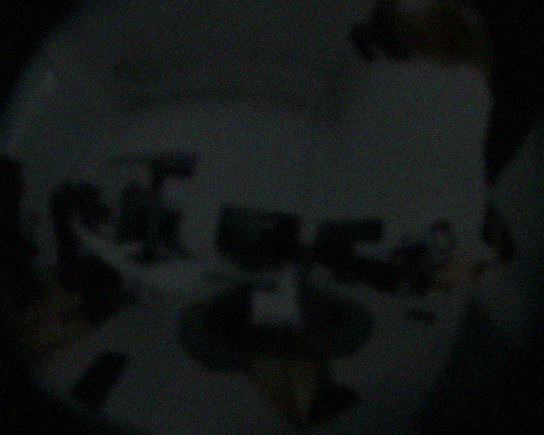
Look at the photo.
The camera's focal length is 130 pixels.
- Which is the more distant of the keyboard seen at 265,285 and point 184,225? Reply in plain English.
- Of the keyboard seen at 265,285 and point 184,225, the more remote from the camera is point 184,225.
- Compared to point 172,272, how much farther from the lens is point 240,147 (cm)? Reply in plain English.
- The depth of point 240,147 exceeds that of point 172,272 by 70.7 cm.
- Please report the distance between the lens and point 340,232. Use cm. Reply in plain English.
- In this image, the depth of point 340,232 is roughly 76.8 cm.
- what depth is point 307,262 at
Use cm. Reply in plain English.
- Along the camera's viewing axis, point 307,262 is 103.0 cm out.
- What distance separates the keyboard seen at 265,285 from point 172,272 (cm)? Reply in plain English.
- The real-world distance between the keyboard seen at 265,285 and point 172,272 is approximately 52.4 cm.
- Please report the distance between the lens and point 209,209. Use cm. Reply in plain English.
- Point 209,209 is at a depth of 115.3 cm.
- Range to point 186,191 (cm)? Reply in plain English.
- Looking through the camera, point 186,191 is about 141.0 cm away.
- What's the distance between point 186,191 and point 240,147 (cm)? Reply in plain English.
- Point 240,147 lies at a distance from point 186,191 of about 86.9 cm.
